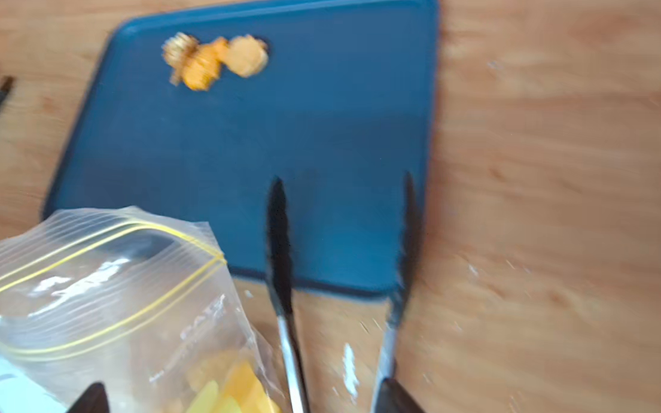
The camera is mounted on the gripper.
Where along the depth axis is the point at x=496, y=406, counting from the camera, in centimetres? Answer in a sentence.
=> Along the camera's viewing axis, the point at x=496, y=406 is 28 cm out.
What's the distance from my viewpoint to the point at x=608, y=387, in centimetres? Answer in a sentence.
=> The distance from the camera to the point at x=608, y=387 is 27 cm.
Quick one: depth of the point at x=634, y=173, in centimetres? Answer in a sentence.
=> The point at x=634, y=173 lies at roughly 31 cm from the camera.
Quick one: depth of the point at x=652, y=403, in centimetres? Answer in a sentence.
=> The point at x=652, y=403 lies at roughly 27 cm from the camera.
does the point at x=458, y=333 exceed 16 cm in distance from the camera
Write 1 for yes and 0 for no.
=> 1
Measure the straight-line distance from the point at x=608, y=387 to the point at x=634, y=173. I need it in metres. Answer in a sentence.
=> The point at x=608, y=387 and the point at x=634, y=173 are 0.13 m apart.
